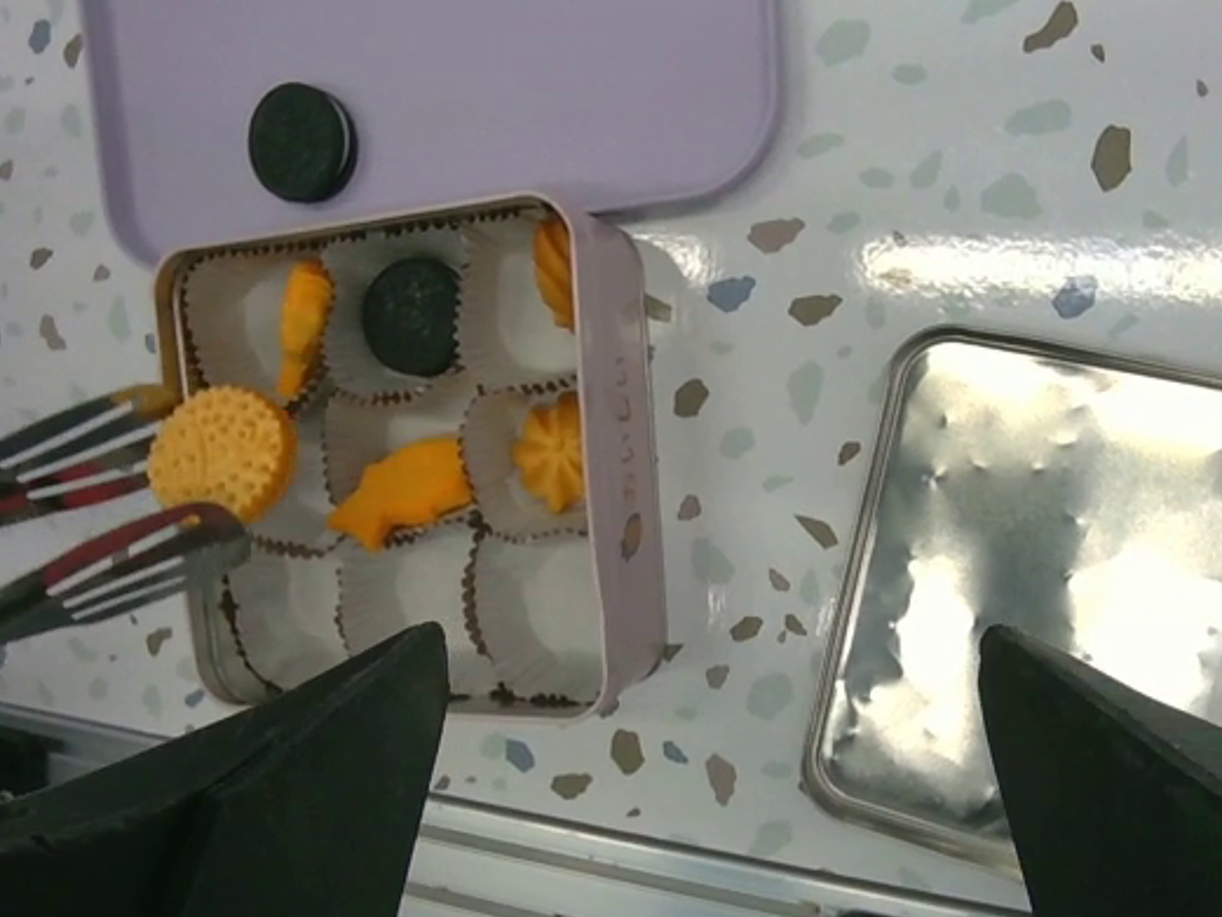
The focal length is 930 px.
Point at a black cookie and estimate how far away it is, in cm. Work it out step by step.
Location: (411, 301)
Edges: (410, 259), (410, 374)
Apparent size = 374 - 259 = 115 px
True size ~ 4.5 cm
Depth = focal length * true size / apparent size = 930 * 4.5 / 115 = 36.4 cm
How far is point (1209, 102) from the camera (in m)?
0.29
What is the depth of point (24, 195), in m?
0.43
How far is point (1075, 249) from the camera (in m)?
0.31
